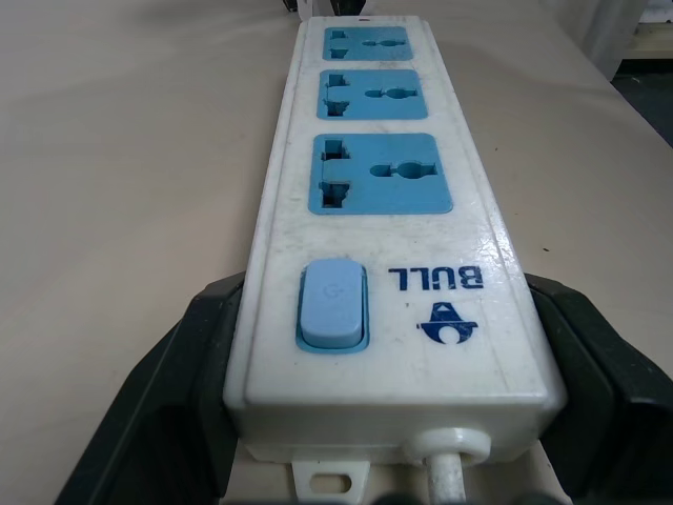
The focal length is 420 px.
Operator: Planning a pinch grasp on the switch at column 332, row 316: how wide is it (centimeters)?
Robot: About 1.1 cm.
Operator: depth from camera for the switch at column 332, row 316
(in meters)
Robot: Its depth is about 0.071 m.
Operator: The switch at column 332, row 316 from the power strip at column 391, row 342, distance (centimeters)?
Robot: They're about 1.1 cm apart.
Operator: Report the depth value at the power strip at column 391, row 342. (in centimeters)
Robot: The depth is 7.1 cm.
